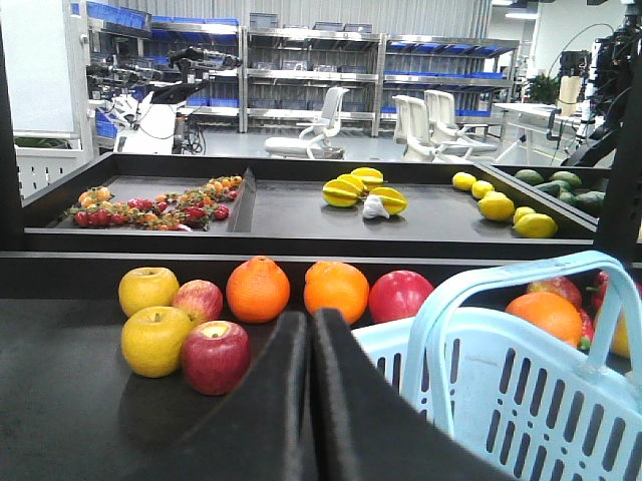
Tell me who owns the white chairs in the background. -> I can't tell who owns the white chairs from a photo.
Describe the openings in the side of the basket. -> The basket's side has rows of narrow, elongated slots.
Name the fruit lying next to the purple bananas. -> The bananas are yellow, not purple.
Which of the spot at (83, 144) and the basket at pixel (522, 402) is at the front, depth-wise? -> basket at pixel (522, 402)
